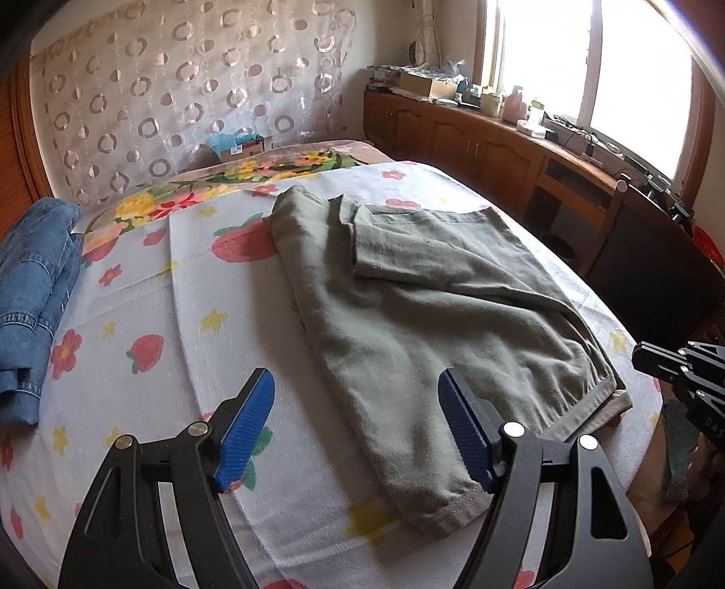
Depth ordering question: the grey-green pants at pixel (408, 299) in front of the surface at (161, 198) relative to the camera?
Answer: yes
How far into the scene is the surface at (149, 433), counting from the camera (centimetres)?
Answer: 11.6 centimetres
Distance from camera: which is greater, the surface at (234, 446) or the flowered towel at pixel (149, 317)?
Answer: the flowered towel at pixel (149, 317)
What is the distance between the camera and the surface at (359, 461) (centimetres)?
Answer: 12.1 centimetres
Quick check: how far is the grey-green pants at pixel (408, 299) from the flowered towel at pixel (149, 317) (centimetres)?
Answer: 19.4 centimetres
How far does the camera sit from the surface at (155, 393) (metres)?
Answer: 0.135 metres
